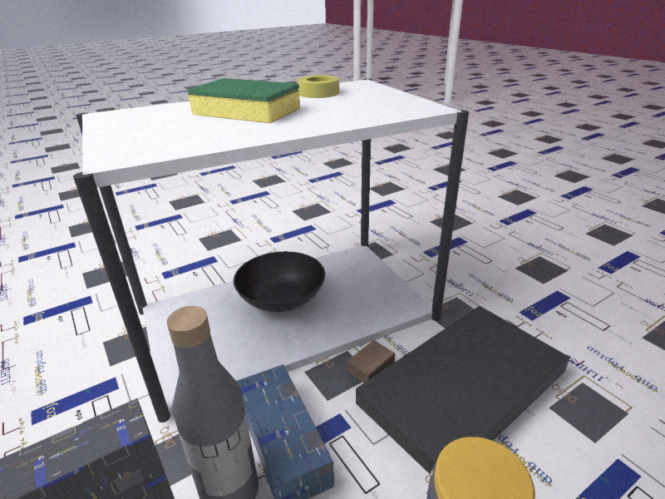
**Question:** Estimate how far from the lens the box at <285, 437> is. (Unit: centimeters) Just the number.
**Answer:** 46.3

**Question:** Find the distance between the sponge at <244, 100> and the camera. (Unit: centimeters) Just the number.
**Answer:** 49.5

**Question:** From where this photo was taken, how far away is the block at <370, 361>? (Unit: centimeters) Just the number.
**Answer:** 58.3

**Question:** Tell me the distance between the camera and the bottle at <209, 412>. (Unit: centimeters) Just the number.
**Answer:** 36.4

